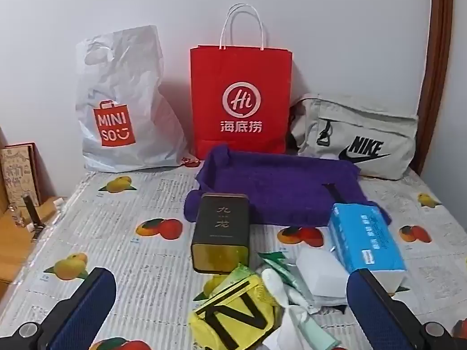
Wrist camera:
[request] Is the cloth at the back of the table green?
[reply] No, it's purple.
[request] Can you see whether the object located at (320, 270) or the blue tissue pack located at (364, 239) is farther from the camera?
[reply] The blue tissue pack.
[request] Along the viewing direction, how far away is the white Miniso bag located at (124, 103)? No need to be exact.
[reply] About 0.50m.
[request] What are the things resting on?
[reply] A table with a fruit-patterned cover
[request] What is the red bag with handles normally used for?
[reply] Carrying items
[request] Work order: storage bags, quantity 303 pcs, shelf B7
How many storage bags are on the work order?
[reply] The work order lists 303 pcs of storage bags.
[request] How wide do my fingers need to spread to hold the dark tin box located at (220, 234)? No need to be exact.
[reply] About 0.08m.
